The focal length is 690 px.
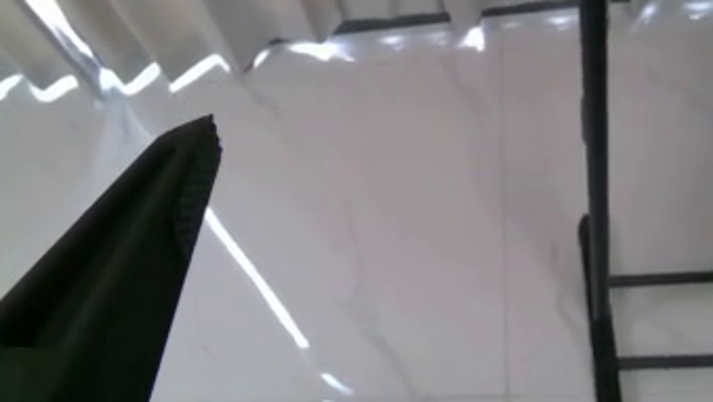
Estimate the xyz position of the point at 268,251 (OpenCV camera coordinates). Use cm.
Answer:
(-16.6, 9.4, 135.1)

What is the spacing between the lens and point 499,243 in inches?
48.47

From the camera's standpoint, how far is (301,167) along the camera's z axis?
145.7 cm

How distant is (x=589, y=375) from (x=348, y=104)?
778 mm

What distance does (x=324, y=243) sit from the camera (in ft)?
4.37

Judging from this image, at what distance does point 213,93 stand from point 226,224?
0.38 meters

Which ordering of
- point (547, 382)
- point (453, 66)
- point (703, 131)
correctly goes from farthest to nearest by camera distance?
point (453, 66) > point (703, 131) > point (547, 382)

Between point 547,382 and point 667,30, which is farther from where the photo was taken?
point 667,30

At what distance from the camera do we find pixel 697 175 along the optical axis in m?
1.20

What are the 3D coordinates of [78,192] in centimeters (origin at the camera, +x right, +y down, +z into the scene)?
(-60.2, -2.2, 156.5)

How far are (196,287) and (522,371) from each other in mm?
620

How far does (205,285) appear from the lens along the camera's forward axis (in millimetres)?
1340

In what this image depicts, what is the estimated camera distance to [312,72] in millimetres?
1604

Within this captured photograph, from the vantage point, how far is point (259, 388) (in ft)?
3.90

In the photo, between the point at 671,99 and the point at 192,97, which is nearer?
the point at 671,99

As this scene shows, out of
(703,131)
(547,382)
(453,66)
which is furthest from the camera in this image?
(453,66)

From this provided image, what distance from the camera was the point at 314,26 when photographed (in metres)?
1.59

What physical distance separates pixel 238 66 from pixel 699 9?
1.06m

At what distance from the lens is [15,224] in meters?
1.56

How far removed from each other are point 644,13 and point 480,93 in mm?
420

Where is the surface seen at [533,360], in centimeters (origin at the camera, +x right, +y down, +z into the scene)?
(28.2, 25.3, 108.9)

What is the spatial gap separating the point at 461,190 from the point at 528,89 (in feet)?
0.95
